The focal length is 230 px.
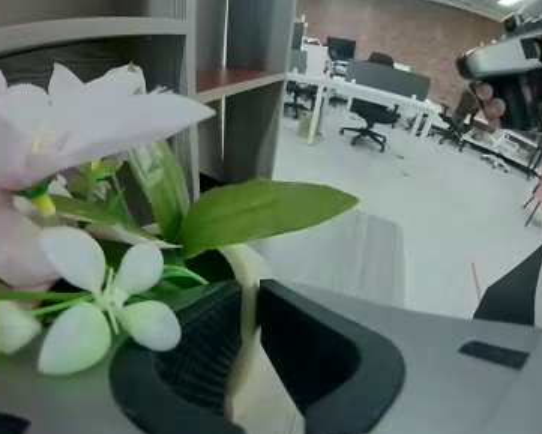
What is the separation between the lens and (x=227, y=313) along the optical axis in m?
0.09

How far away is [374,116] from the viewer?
2.35 m

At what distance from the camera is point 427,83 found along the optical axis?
63.75 inches

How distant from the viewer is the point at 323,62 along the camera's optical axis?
202.6 cm

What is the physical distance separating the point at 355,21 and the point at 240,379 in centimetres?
538.1

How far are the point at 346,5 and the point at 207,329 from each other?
17.919ft

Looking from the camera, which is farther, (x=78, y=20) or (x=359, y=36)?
(x=359, y=36)

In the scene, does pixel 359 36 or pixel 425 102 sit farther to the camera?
pixel 359 36

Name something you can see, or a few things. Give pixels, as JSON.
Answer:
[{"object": "blossoms", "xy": [23, 233]}, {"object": "cream wall", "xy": [271, 419]}]

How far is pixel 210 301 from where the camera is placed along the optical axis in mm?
87

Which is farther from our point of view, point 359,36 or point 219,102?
point 359,36

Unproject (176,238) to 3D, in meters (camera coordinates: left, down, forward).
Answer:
(0.047, 0.012, 0.110)

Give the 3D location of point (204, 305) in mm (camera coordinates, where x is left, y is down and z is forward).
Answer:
(24, 34, 83)

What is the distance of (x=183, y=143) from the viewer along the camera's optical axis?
20.8cm

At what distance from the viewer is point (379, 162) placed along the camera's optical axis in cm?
243.0

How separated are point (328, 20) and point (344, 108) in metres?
2.04

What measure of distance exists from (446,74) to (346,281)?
5185mm

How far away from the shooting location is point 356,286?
1.287ft
